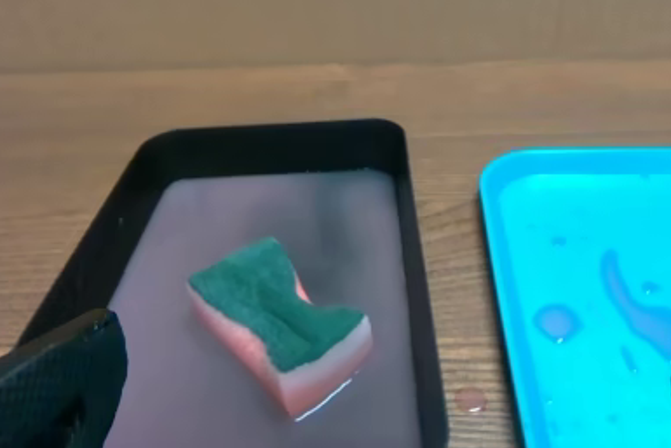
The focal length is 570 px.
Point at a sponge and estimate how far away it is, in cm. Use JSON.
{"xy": [300, 342], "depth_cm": 26.1}
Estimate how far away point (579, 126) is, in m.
0.48
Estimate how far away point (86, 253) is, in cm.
30.5
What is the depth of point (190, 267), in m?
0.34
